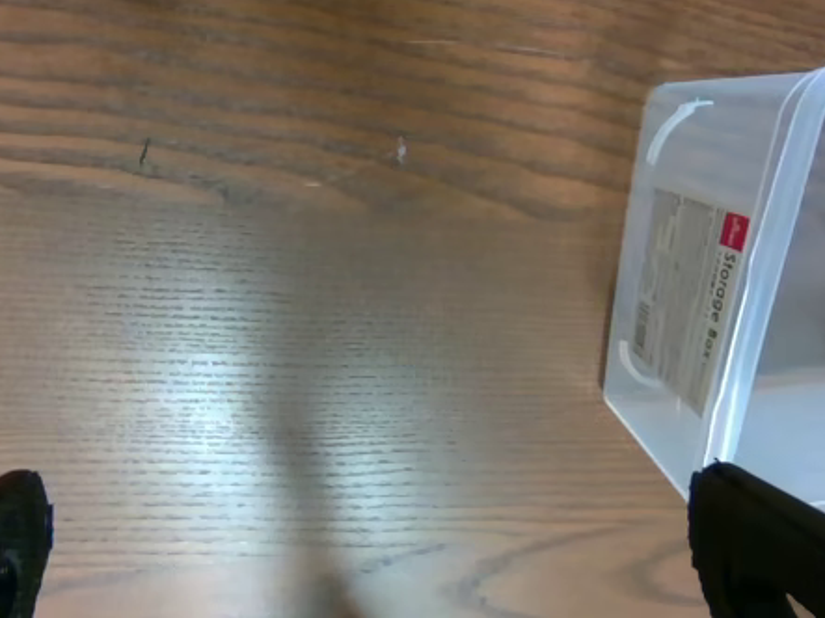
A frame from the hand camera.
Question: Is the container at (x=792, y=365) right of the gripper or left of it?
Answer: Right

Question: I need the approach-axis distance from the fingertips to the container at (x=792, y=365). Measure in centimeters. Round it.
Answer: ~22 cm

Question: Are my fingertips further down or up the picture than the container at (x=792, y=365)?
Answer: Down

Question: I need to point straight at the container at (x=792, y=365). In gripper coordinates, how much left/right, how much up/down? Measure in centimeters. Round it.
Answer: 23 cm to the right, 12 cm down

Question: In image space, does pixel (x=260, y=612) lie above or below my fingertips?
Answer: Below

